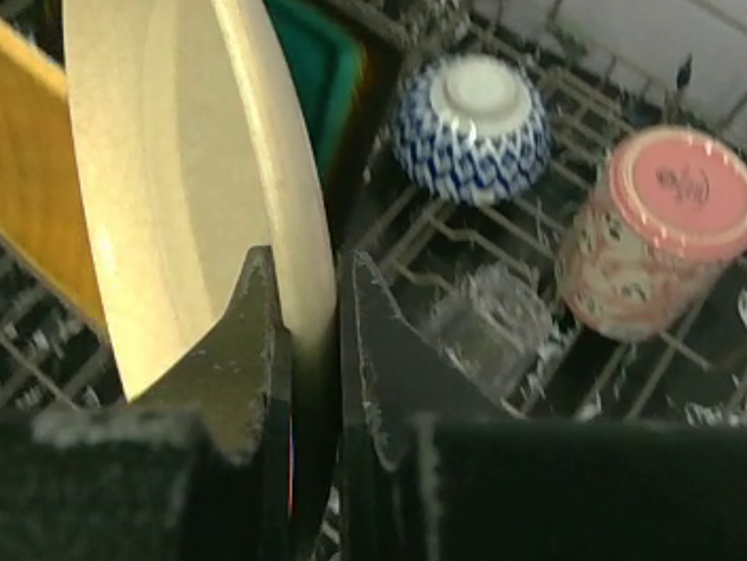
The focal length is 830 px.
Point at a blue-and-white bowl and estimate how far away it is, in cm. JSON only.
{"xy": [470, 128], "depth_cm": 55.9}
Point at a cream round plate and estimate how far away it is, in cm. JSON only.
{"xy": [197, 170], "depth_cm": 19.8}
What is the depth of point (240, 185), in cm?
17.9
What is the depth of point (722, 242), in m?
0.442
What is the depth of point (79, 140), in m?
0.224
